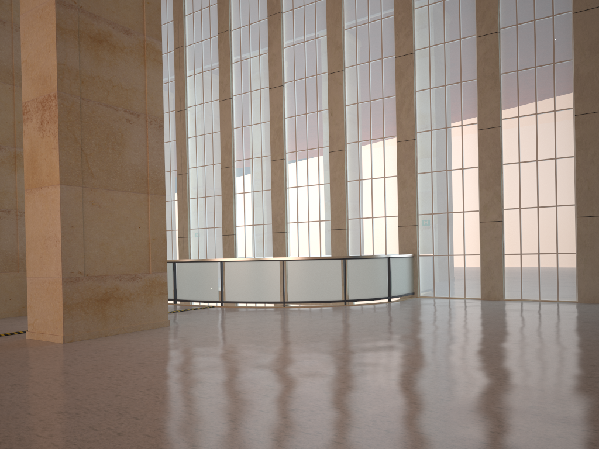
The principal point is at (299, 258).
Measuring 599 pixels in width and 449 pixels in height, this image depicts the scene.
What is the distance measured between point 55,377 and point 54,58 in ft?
24.0

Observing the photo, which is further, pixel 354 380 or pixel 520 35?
pixel 520 35

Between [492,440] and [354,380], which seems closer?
[492,440]

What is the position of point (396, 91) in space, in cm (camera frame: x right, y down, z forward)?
(403, -692, 2144)

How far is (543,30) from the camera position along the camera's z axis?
1842 cm

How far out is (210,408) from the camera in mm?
6317

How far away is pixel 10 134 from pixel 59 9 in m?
7.13

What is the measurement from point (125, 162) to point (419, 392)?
31.0 feet

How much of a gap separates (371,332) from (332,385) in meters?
4.89

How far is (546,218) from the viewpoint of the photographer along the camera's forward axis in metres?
18.5

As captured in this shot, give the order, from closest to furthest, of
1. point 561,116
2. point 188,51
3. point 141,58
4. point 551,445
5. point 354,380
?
point 551,445, point 354,380, point 141,58, point 561,116, point 188,51

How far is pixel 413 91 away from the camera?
828 inches

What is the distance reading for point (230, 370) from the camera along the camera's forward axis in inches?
331

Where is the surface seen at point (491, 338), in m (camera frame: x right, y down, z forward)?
(4.05, 1.69, 10.91)

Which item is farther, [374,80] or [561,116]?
[374,80]

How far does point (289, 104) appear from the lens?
24.7 m

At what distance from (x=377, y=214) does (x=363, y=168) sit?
212 cm

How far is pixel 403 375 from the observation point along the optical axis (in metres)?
7.85

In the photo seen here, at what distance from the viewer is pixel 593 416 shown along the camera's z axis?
572 centimetres

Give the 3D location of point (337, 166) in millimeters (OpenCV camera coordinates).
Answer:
(1708, -4082, 23080)

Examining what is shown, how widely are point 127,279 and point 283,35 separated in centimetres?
1673

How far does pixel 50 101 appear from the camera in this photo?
1161 cm

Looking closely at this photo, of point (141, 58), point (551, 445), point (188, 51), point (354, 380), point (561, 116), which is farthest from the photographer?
point (188, 51)
